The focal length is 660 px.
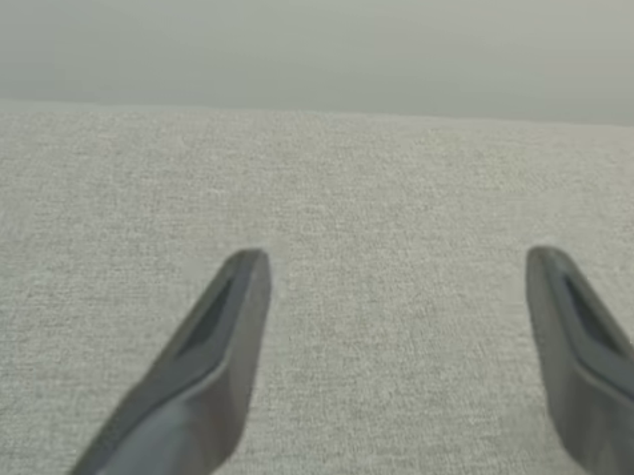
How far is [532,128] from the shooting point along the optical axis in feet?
1.478

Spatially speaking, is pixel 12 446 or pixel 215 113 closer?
pixel 12 446

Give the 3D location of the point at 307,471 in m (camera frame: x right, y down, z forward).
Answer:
(-0.002, 0.075, 0.211)

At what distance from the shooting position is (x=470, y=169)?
14.84 inches

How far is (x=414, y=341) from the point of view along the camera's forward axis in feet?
0.840

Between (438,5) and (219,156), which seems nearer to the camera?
(219,156)

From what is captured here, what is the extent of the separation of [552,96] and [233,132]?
41.6 cm

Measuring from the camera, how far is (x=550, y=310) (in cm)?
9.3

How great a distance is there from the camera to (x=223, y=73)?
66.0cm

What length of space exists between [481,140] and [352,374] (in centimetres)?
23.2

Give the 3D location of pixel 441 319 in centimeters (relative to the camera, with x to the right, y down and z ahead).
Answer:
(5.2, 3.4, 26.5)

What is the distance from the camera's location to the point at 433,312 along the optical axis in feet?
0.883

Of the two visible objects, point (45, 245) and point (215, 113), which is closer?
point (45, 245)

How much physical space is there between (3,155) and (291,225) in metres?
0.162

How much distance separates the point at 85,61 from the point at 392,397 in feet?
1.771

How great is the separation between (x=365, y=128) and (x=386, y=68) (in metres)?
0.257

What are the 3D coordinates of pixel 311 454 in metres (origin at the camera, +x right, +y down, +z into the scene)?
(-0.001, 0.071, 0.215)

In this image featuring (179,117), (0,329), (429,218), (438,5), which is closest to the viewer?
(0,329)

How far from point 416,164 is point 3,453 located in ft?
0.823

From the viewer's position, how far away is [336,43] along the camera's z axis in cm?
64.0

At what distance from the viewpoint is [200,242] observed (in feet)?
0.977

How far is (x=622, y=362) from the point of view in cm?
8.1

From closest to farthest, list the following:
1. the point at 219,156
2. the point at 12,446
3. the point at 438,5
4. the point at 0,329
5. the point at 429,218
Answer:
the point at 12,446
the point at 0,329
the point at 429,218
the point at 219,156
the point at 438,5
